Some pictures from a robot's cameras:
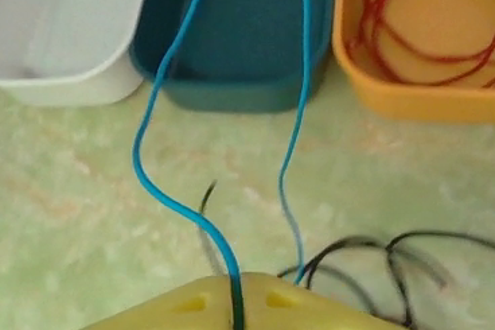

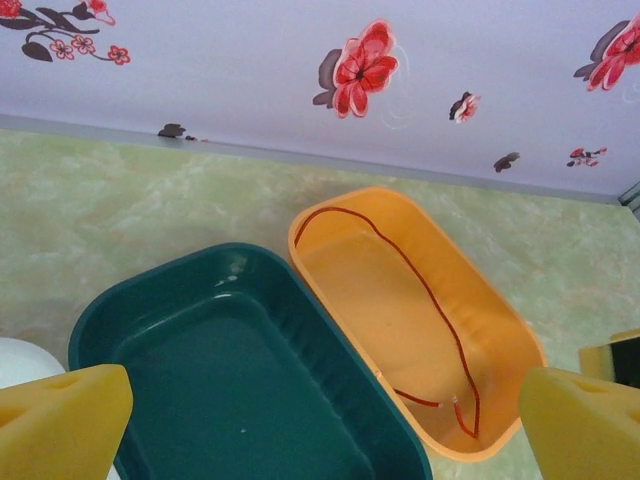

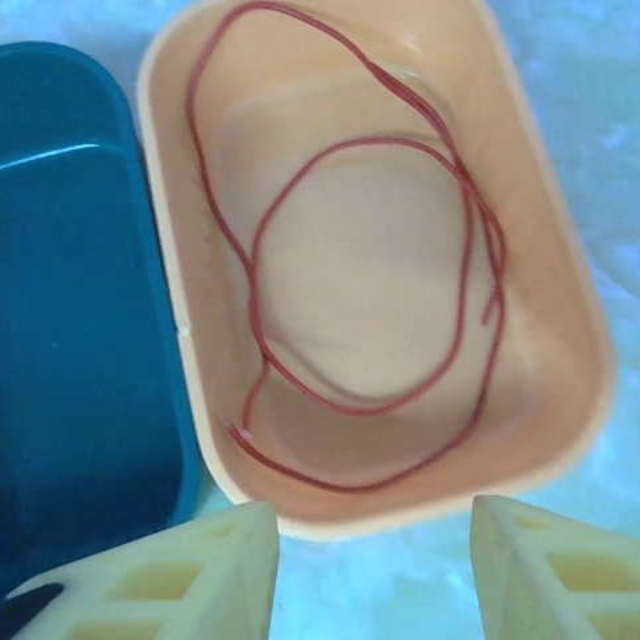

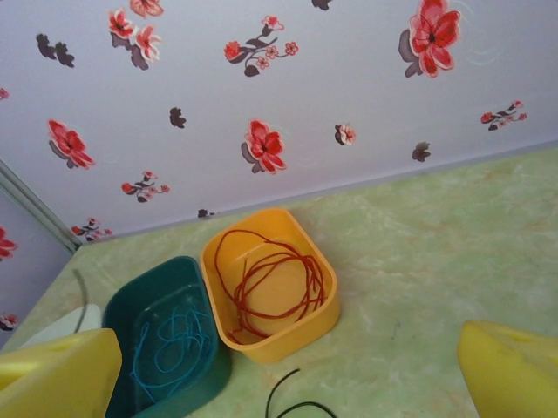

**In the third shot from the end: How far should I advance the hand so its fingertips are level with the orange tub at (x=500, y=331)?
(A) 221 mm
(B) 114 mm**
(A) 221 mm

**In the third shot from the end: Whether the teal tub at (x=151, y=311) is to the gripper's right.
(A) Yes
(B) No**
(B) No

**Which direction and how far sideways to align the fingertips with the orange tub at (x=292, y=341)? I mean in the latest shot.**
11 mm to the right

